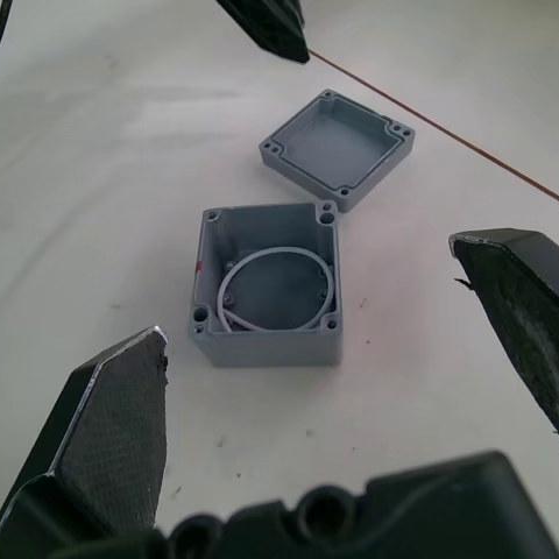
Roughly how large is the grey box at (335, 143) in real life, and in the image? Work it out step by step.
Real span ~ 7.3 cm
Endpoints: (292, 117), (385, 175)
Span in the image = sqrt((385 - 292)**2 + (175 - 117)**2) = 110 px
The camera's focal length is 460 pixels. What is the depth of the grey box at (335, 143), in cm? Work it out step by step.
Depth = focal length * real span / span in the image = 460 * 7.3 / 110 = 30.5 cm
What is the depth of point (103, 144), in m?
0.316
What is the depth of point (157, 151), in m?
0.304
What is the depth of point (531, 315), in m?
0.074
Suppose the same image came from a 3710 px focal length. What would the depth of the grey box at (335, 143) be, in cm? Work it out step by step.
Depth = focal length * real span / span in the image = 3710 * 7.3 / 110 = 246.2 cm
